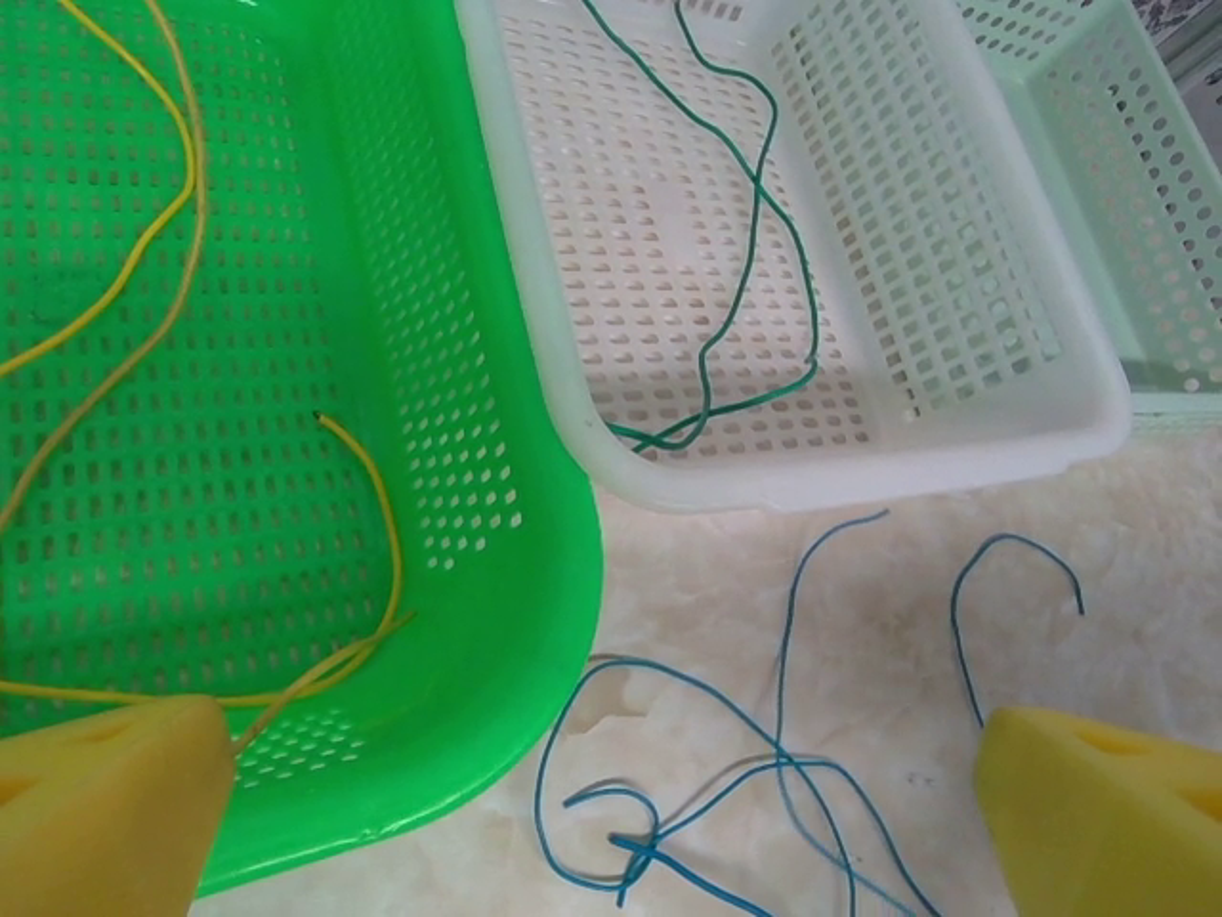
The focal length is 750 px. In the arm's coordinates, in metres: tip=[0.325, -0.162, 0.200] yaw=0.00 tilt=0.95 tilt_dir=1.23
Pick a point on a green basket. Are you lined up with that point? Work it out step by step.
Green basket: pixel (497, 383)
Spot straight below the gripper: (436, 764)
Error right in the picture ≈ 0.010 m
Error up in the picture ≈ 0.104 m
Picture right, in the arm's axes = (cos(yaw), sin(yaw)) = (cos(0.00), sin(0.00)) = (1.000, 0.000)
Picture up, in the arm's axes = (-sin(yaw), cos(yaw)) = (0.000, 1.000)
Move = error right × picture right + error up × picture up = 0.010 × (1.000, 0.000) + 0.104 × (0.000, 1.000) = (0.010, 0.104) m
Goal = tip + move = (0.325, -0.162) + (0.010, 0.104) = (0.335, -0.058) m
Length of the move = √(0.010² + 0.104²) = 0.104 m
Lined up (within 0.02 m)? 0.104 ≥ 0.02, so no
